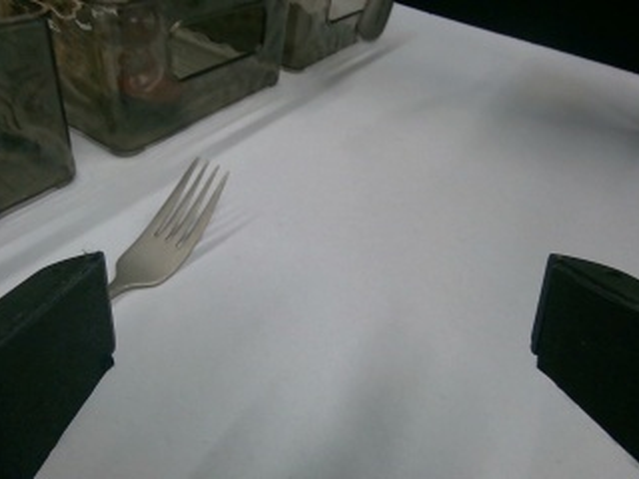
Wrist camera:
How far is the point at (546, 152) from me, looking through this camera (cm)? Just the number.
=> 31.8
What's the depth of the point at (412, 156) in this frame (cm)? Just the number.
=> 28.1
Could you check which is nearer to the camera, the point at (200, 402) or the point at (176, 26)?
=> point at (200, 402)
Along the viewing direction, how far away is the point at (190, 300) (cm)? Just the number.
=> 16.7
Does the point at (30, 452) appear closer to the camera than the point at (132, 122) in this picture? (Y/N)
=> Y
